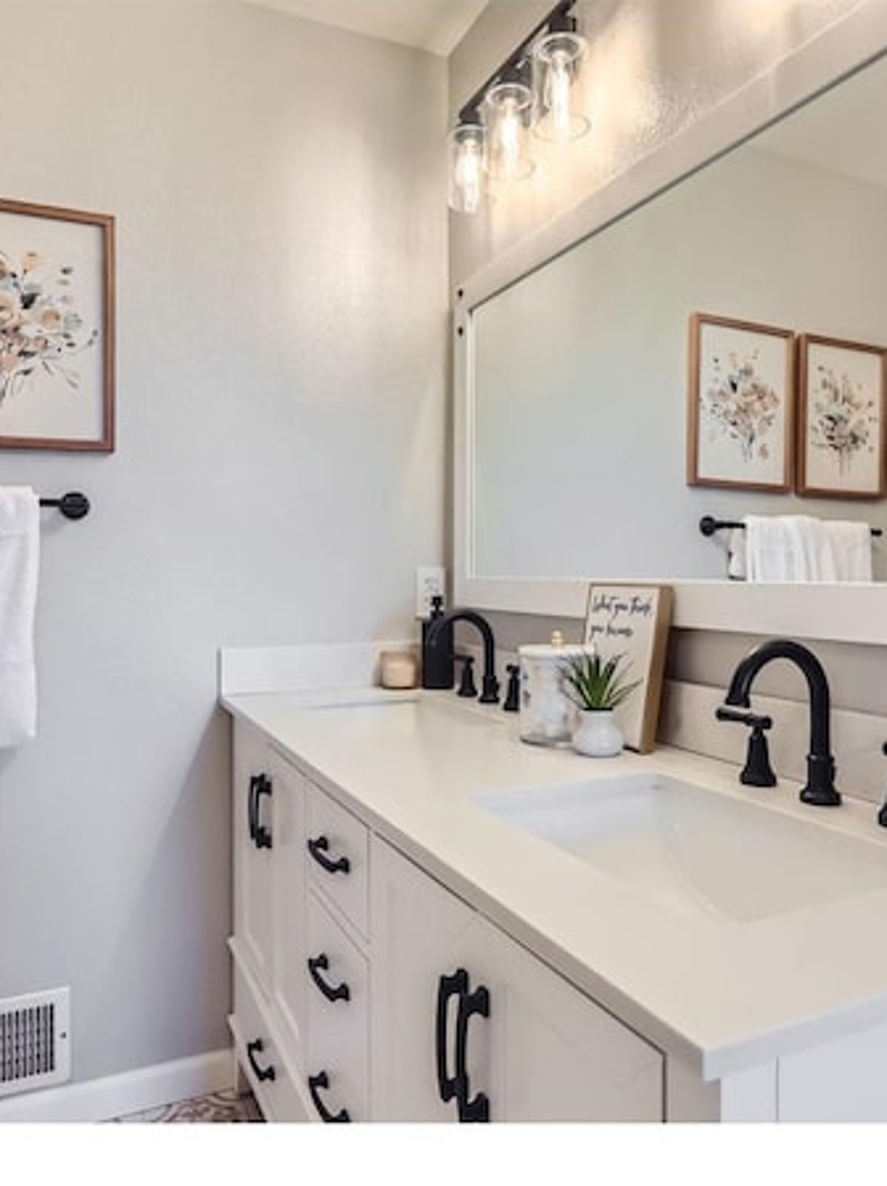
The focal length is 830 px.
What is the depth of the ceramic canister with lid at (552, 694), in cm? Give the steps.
Edge pixels: (553, 643), (552, 746)
Real size ≈ 16.2 cm
Size in pixels = √((553 − 552)² + (746 − 643)²) = 103 px
Distance from the camera = focal length × real size / size in pixels = 830 × 16.2 / 103 = 130.5 cm
